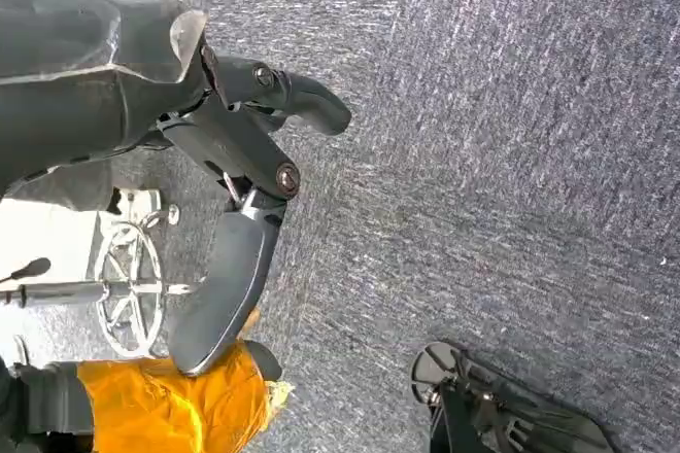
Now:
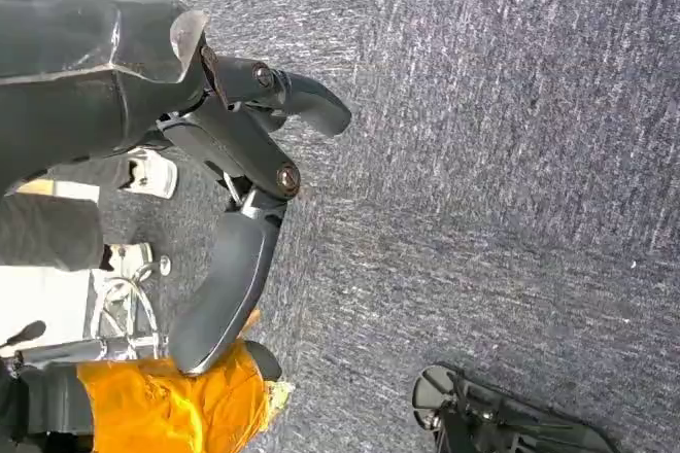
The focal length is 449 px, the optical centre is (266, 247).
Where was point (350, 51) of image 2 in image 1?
[390, 6]
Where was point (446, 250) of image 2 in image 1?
[466, 227]
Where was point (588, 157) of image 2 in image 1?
[634, 143]
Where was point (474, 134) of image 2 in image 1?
[513, 108]
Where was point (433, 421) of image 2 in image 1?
[431, 396]
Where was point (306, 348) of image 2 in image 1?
[309, 311]
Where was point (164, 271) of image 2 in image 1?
[172, 220]
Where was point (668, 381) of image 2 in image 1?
[678, 382]
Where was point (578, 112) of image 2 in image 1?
[631, 94]
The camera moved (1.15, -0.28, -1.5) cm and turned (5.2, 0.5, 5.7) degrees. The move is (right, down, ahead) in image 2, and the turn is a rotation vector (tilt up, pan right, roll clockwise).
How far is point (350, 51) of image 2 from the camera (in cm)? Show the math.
Match in image 1: (390, 6)
Lens distortion: small
Without the rotation = (390, 6) rotated by (-5.2, -0.5, -5.7) degrees = (359, 46)
Disparity in x = 359 − 350 = 9 px, too small to triangulate
Depth ≈ 66.4 cm
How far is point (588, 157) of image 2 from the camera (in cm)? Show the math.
Match in image 1: (634, 143)
Lens distortion: small
Without the rotation = (634, 143) rotated by (-5.2, -0.5, -5.7) degrees = (610, 151)
Disparity in x = 610 − 588 = 22 px
Pixels from centre = 610 − 266 = 344 px
Depth = (focal length × move right − pixels from centre × move ahead) ÷ disparity = (449 × 1.15 − 344 × (-1.5)) ÷ 22 = (516.35 − (-516)) ÷ 22 = 1032.35 ÷ 22 = 46.9 cm
